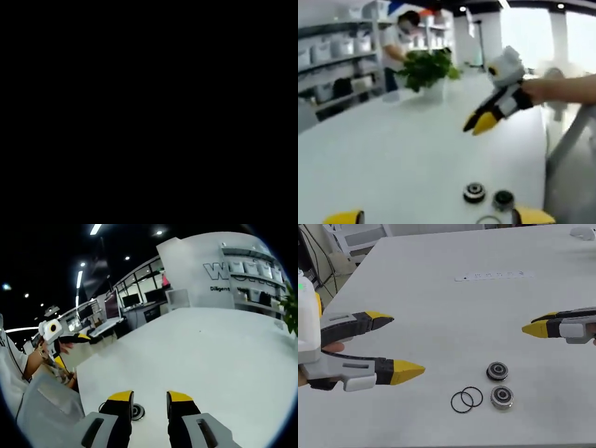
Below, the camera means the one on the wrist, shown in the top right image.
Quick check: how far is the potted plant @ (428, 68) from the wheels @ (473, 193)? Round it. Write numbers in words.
Seventy-four centimetres

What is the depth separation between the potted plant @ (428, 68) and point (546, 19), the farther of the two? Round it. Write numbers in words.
Three hundred one centimetres

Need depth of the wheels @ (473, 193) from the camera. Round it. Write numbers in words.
Twenty-nine centimetres

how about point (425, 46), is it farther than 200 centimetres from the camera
Yes

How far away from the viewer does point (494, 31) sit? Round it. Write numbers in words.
Four hundred seventy-seven centimetres

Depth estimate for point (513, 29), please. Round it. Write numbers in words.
Four hundred forty-seven centimetres

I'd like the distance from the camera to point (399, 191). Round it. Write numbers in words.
Thirty-three centimetres

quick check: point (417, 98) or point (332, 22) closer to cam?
Point (417, 98)

